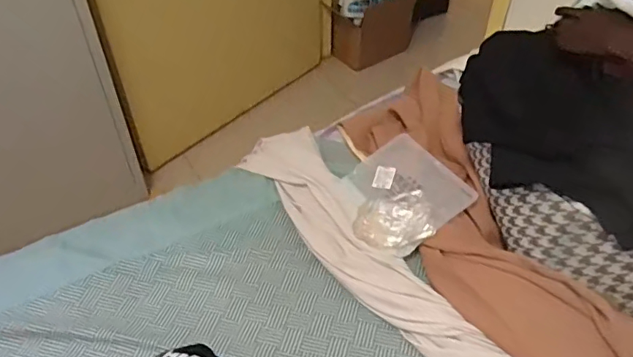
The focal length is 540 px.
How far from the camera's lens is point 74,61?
1298mm

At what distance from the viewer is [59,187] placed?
1.49 meters

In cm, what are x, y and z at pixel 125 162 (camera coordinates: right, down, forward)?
(-55.8, -4.8, 156.8)

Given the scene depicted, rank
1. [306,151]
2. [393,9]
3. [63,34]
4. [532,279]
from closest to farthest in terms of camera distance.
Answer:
[532,279] → [306,151] → [63,34] → [393,9]

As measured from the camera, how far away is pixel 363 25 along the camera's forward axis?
1.98m

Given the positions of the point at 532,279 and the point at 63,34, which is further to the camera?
the point at 63,34

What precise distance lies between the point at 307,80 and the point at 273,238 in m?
1.27

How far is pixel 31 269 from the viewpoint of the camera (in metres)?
0.79

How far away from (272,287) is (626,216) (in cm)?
44.8

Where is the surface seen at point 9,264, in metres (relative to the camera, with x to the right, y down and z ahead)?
(-0.453, 0.127, 0.793)

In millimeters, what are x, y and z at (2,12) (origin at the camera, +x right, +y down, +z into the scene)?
(-667, -352, 1140)

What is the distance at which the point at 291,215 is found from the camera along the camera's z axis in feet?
2.70

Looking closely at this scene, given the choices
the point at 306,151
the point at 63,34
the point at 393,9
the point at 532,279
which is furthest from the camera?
the point at 393,9

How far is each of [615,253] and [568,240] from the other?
0.175ft

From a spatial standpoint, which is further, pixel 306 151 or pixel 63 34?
pixel 63 34

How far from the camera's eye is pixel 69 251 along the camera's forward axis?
0.81 metres

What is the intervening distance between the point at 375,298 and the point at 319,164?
0.26m

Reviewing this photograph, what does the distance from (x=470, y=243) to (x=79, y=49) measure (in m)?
1.03

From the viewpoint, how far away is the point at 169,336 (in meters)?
0.70

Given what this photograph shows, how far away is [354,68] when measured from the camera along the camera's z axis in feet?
6.77

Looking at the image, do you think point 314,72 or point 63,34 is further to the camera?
point 314,72

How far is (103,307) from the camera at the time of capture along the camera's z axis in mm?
735

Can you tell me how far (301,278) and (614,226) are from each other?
396mm
